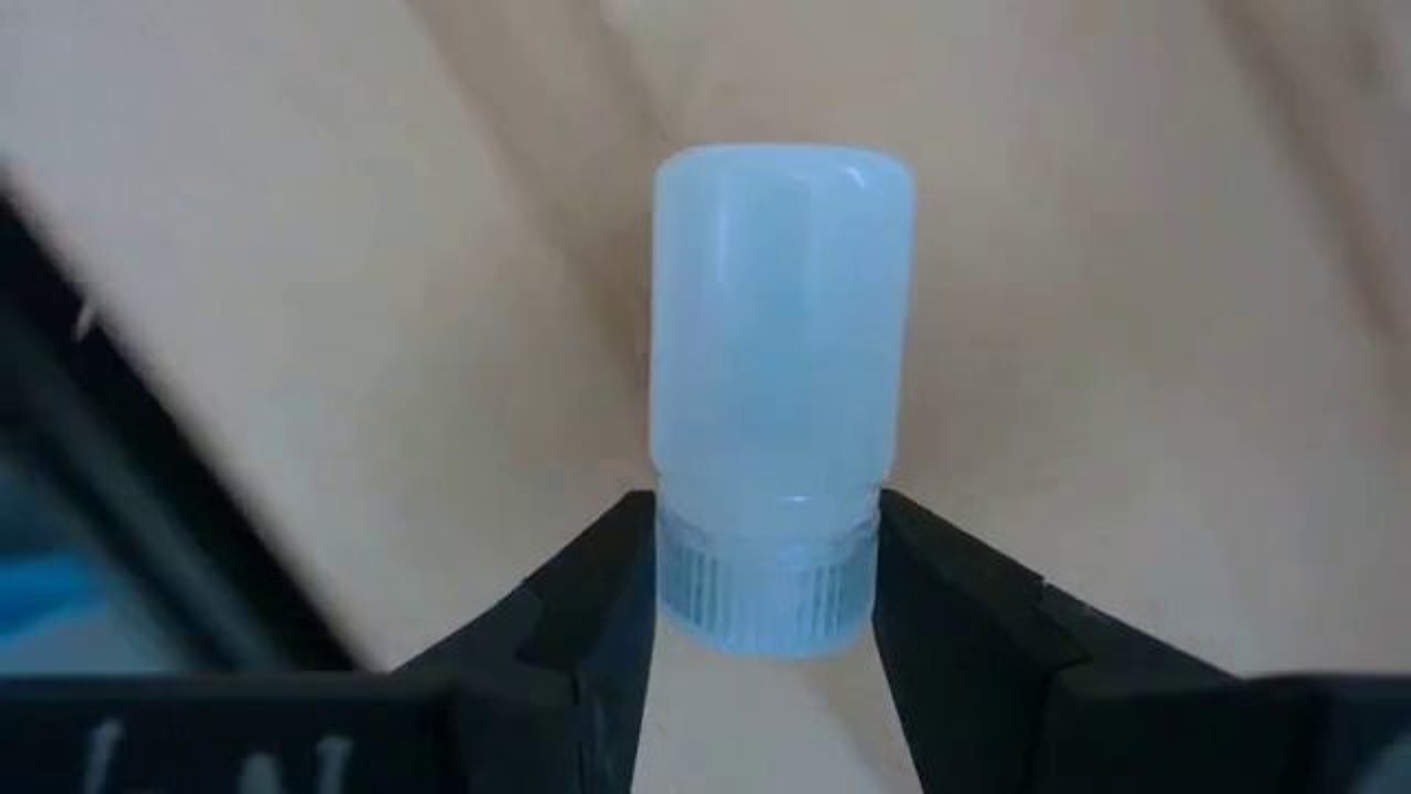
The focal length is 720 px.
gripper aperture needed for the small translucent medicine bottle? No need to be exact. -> 34mm
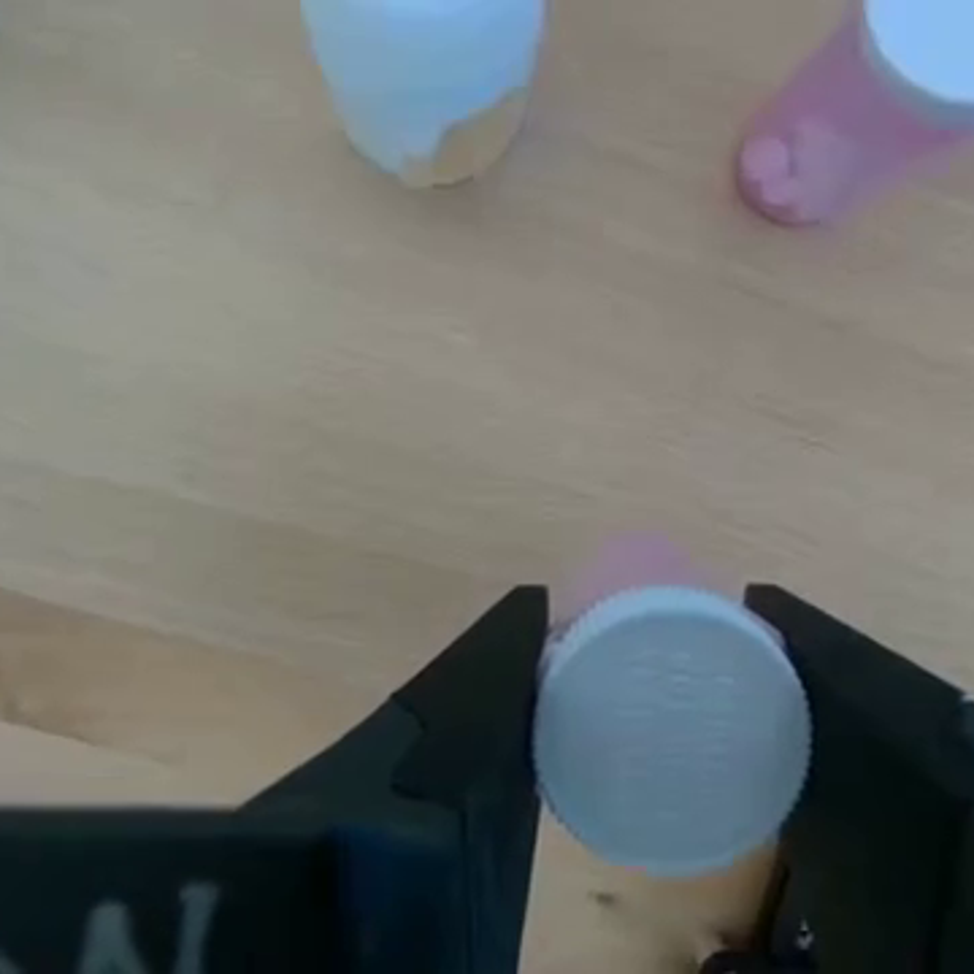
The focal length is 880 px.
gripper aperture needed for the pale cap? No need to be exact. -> 25mm
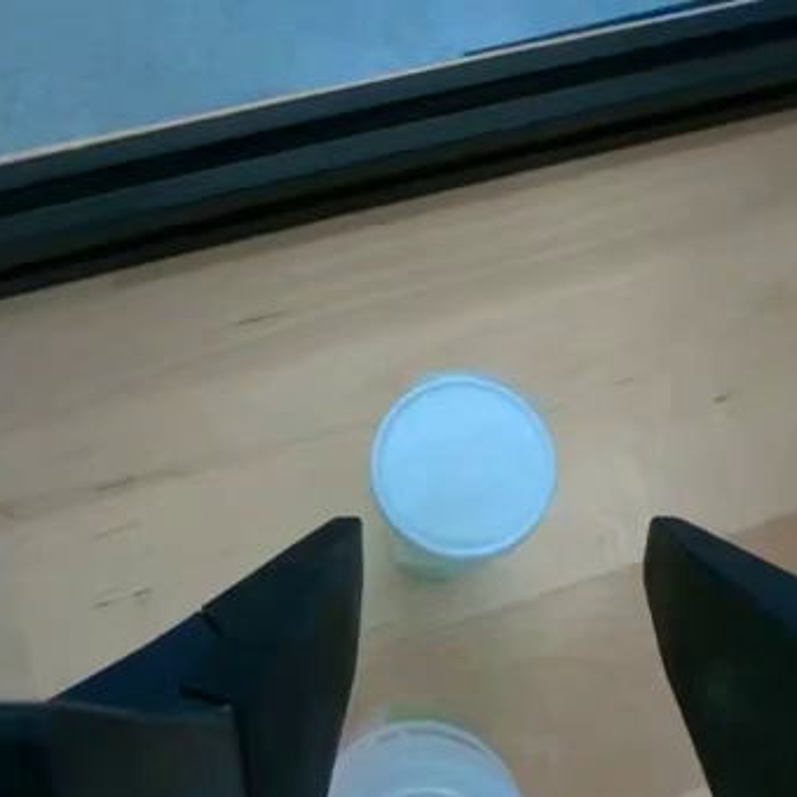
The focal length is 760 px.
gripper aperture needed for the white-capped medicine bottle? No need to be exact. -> 26mm
